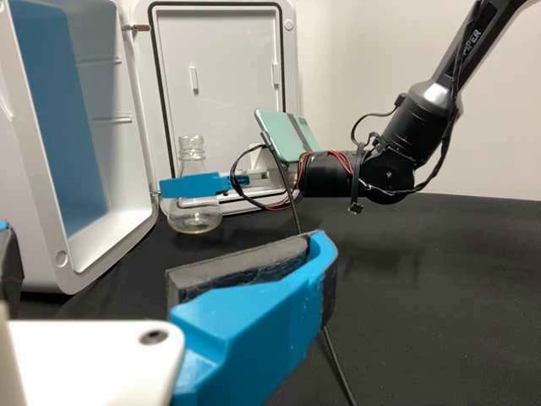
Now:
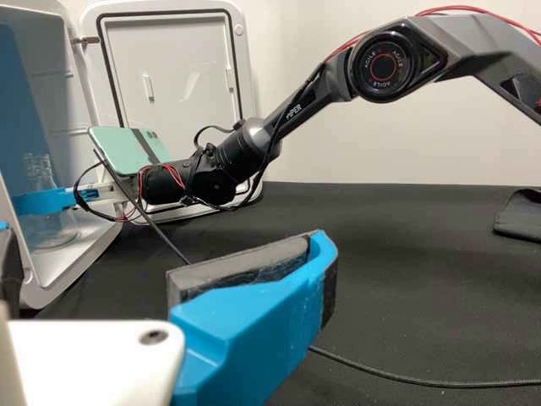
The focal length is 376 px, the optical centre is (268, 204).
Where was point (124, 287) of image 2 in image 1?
[158, 279]
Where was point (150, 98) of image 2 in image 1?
[195, 90]
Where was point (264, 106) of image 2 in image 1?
[306, 106]
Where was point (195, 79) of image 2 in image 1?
[241, 73]
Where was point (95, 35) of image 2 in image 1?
[146, 22]
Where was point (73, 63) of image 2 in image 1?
[122, 49]
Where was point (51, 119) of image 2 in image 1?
[96, 106]
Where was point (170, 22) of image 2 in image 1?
[220, 13]
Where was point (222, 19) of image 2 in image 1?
[273, 12]
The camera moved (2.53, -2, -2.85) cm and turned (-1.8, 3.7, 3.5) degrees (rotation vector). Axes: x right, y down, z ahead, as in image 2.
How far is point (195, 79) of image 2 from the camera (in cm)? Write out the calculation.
Match in image 1: (241, 73)
Lens distortion: small
Without the rotation = (241, 73) rotated by (1.8, -3.7, -3.5) degrees = (208, 61)
Shift in y = 61 − 79 = -18 px
Pixels from centre = 61 − 204 = -143 px
Depth = (focal length × move down − pixels from centre × move ahead) ÷ shift = (376 × (-2) − (-143) × (-2.85)) ÷ (-18) = (-752 − 407.55) ÷ (-18) = -1159.55 ÷ (-18) = 64.4 cm
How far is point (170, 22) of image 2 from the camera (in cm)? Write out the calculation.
Match in image 1: (220, 13)
Lens distortion: small
Without the rotation = (220, 13) rotated by (1.8, -3.7, -3.5) degrees = (182, 0)
Shift in y = 0 − 22 = -22 px
Pixels from centre = 0 − 204 = -204 px
Depth = (focal length × move down − pixels from centre × move ahead) ÷ shift = (376 × (-2) − (-204) × (-2.85)) ÷ (-22) = (-752 − 581.4) ÷ (-22) = -1333.4 ÷ (-22) = 60.6 cm
